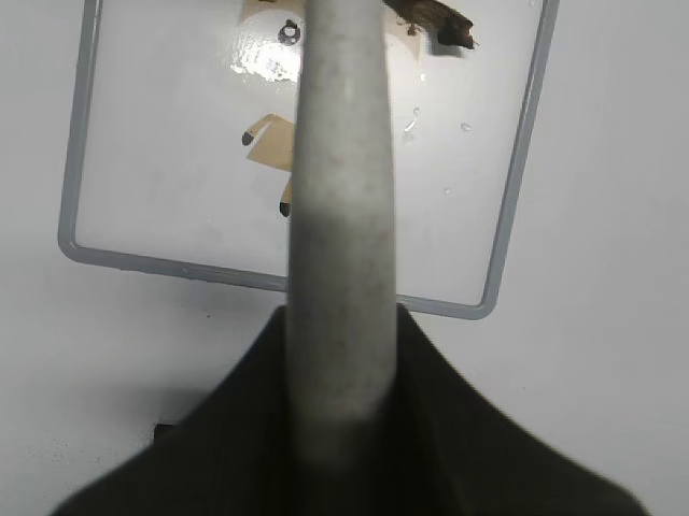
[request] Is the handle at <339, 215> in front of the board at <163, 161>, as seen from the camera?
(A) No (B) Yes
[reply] B
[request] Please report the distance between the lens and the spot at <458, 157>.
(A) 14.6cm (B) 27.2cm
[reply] B
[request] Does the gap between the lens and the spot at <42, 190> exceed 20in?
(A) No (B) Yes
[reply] A
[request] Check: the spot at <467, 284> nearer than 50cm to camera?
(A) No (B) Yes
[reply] B
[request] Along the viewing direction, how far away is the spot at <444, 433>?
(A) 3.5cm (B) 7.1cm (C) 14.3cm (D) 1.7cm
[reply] B
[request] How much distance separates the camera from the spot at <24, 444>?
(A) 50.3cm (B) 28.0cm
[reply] B
